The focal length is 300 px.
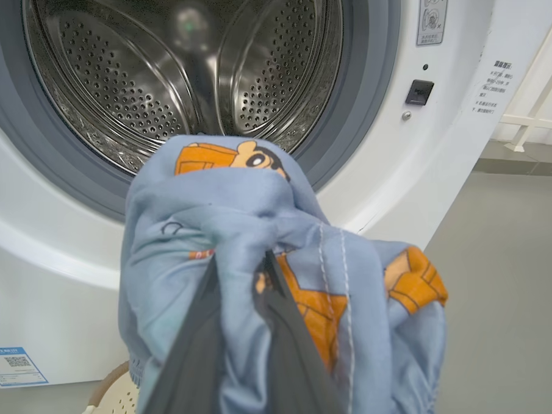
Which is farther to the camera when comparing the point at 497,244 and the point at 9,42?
the point at 497,244

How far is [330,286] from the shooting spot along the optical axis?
0.285 feet

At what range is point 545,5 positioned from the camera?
0.246 m

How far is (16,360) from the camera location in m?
0.343

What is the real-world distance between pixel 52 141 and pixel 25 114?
33 mm

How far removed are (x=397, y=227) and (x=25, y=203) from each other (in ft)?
1.281

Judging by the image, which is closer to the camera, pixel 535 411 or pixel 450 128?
pixel 450 128

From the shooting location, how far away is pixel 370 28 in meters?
0.241

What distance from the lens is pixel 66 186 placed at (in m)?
0.253

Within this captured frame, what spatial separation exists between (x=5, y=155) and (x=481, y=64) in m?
0.410

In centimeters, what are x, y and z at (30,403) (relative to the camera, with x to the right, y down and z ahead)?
(-35.6, 28.7, 40.0)

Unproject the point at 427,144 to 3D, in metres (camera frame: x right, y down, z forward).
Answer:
(0.154, -0.064, 0.316)

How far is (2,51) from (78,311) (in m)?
0.268

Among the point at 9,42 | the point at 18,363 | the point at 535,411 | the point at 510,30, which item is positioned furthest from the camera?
the point at 535,411

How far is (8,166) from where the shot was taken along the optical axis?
0.751 ft

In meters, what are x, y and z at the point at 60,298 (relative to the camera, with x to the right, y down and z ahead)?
(-0.231, 0.099, 0.303)

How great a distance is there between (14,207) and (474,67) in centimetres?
42.8

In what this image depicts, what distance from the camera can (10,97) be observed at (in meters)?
0.200

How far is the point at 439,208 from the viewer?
372mm

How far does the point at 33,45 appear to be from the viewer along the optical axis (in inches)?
9.41

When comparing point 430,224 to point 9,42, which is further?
point 430,224

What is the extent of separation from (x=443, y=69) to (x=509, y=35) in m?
0.054

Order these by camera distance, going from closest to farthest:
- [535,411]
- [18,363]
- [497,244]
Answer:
1. [18,363]
2. [535,411]
3. [497,244]
